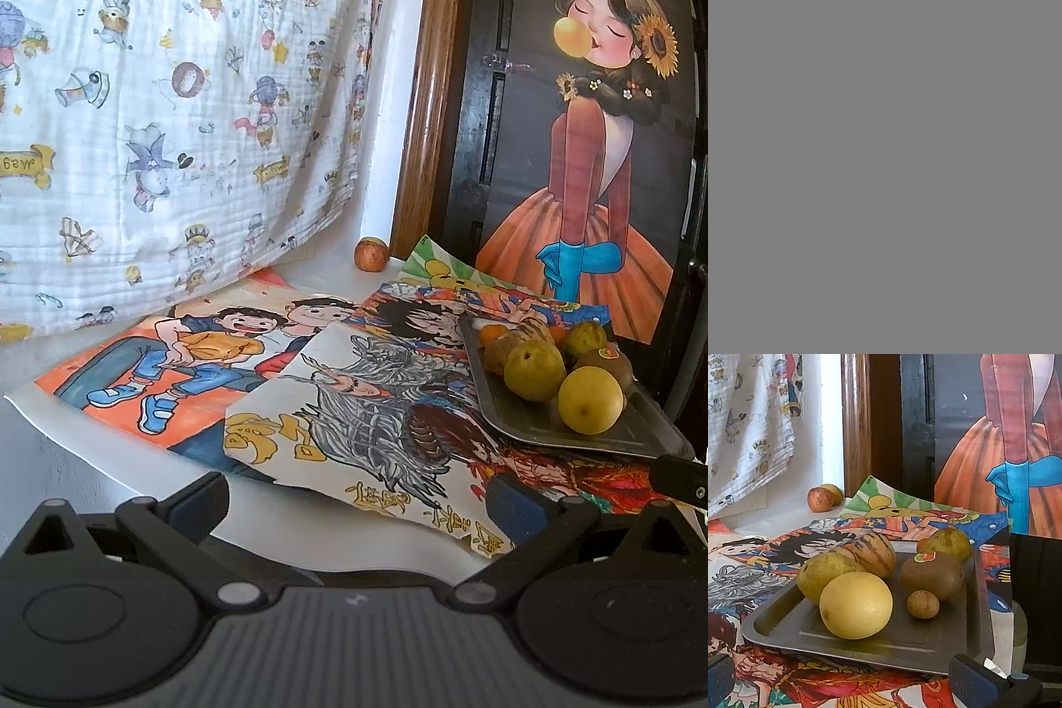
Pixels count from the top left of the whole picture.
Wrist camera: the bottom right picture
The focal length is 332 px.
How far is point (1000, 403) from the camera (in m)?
0.783
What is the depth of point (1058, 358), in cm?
64.8
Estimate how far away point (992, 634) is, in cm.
23.5
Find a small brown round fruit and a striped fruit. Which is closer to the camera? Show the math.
Small brown round fruit: pixel (923, 604), depth ≈ 28.6 cm
Striped fruit: pixel (873, 554), depth ≈ 36.6 cm
Comparison: 28.6 < 36.6
Closer: small brown round fruit
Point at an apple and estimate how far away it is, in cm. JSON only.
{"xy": [821, 499], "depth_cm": 75.1}
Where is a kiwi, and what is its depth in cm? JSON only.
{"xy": [932, 575], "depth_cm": 29.9}
